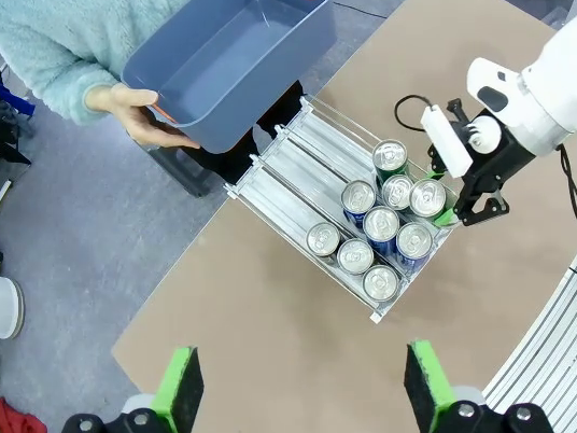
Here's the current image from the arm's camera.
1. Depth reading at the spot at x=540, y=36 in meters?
0.672 m
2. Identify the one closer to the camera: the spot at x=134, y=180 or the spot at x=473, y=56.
the spot at x=473, y=56
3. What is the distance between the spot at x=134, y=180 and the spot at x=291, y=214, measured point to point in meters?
1.515 m
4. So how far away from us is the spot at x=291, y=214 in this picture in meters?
0.717 m
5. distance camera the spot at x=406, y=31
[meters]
0.755 m
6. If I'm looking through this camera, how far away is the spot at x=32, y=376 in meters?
1.837 m
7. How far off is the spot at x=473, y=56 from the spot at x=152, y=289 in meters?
1.640 m
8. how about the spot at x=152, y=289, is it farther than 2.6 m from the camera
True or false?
false
